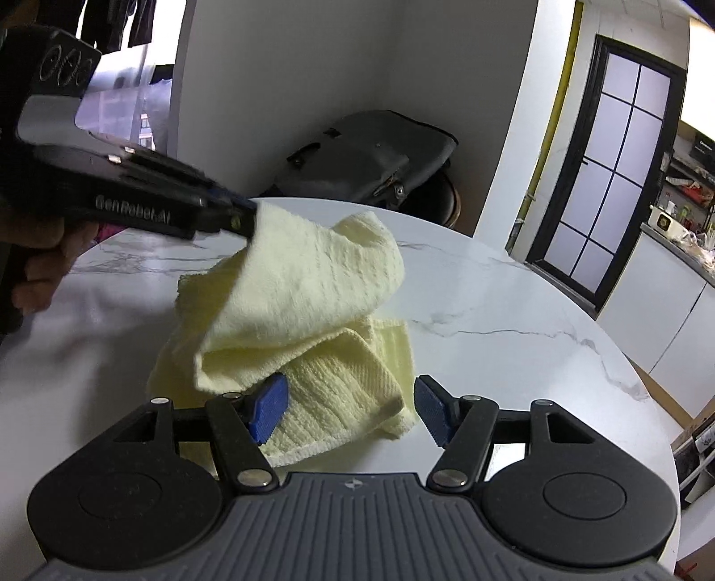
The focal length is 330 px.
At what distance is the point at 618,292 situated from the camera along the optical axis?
4.643 feet

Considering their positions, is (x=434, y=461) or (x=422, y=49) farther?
(x=422, y=49)

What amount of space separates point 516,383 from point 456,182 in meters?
0.72

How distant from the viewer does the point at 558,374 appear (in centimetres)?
23.7

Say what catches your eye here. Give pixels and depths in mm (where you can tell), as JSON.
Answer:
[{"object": "dark bag", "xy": [371, 152], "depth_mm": 731}, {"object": "round marble table", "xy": [492, 304], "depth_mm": 306}, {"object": "pale yellow towel", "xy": [309, 286]}]

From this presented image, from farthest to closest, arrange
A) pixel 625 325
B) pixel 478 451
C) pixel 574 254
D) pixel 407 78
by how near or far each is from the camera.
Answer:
pixel 574 254
pixel 625 325
pixel 407 78
pixel 478 451

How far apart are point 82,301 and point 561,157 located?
258.1 centimetres

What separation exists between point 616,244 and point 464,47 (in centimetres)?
190.7

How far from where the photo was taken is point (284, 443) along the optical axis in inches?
4.71

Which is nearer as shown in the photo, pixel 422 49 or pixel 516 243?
pixel 422 49

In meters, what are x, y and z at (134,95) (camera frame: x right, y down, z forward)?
(-1.308, -1.232, 1.359)

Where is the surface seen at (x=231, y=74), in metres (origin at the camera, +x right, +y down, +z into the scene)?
(-0.307, -0.570, 0.643)

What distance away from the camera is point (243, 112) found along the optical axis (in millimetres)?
731

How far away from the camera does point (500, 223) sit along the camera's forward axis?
89.7cm

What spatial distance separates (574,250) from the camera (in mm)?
2043

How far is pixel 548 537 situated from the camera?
0.118ft

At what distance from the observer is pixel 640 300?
1.31 metres

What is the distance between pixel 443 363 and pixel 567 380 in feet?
0.39
